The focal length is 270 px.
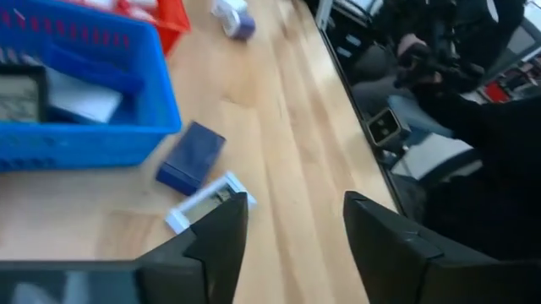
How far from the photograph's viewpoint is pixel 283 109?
0.352m

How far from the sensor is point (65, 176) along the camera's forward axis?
0.592 feet

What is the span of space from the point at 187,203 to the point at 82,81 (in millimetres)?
119

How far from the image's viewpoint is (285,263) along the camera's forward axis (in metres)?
0.227

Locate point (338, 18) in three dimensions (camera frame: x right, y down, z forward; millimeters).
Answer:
(168, -351, 697)

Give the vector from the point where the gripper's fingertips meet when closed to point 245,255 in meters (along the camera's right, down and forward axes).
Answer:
(-0.031, 0.060, 0.104)

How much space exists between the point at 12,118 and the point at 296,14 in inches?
21.09

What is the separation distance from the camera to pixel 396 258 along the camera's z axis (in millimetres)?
69

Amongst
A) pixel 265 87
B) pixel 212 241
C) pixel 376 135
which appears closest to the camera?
pixel 212 241

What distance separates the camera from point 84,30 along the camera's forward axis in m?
0.204

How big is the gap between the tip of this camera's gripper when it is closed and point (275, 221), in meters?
0.142

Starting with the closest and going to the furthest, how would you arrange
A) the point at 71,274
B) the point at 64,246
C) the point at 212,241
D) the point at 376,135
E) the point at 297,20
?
the point at 71,274, the point at 212,241, the point at 64,246, the point at 376,135, the point at 297,20

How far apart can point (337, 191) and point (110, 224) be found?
0.738ft

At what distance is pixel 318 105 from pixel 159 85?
25.3 cm

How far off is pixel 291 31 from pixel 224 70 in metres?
0.235

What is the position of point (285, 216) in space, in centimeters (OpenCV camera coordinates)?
(1.2, 5.8, 25.5)

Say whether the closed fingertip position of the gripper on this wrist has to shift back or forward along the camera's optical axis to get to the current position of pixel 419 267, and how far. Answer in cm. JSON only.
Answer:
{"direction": "back", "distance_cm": 4.9}

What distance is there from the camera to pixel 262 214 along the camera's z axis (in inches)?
9.56

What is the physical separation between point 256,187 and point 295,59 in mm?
275

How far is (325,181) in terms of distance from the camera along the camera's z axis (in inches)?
12.30

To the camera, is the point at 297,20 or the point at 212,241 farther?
the point at 297,20

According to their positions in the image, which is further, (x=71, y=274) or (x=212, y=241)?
(x=212, y=241)

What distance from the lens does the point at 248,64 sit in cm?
37.2

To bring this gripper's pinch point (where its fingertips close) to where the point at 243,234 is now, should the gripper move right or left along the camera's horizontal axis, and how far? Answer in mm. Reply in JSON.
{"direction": "left", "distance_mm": 20}

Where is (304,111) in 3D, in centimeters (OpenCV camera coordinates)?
(4.3, -5.8, 37.3)

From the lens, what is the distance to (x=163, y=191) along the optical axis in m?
0.209

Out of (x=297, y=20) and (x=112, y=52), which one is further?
(x=297, y=20)
